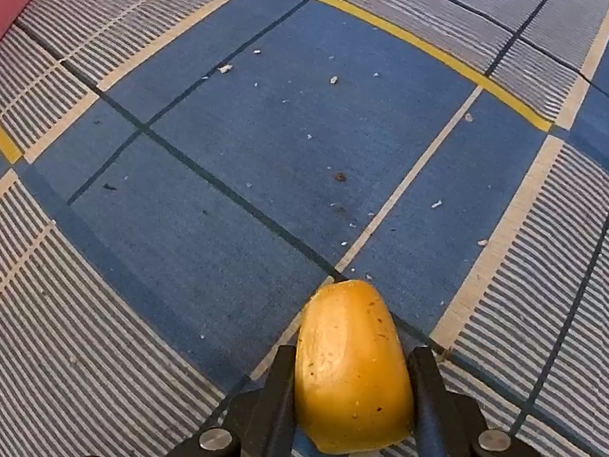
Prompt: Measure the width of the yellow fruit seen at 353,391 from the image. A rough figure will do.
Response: Roughly 28 millimetres.

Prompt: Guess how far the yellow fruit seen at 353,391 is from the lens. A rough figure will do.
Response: Roughly 98 millimetres.

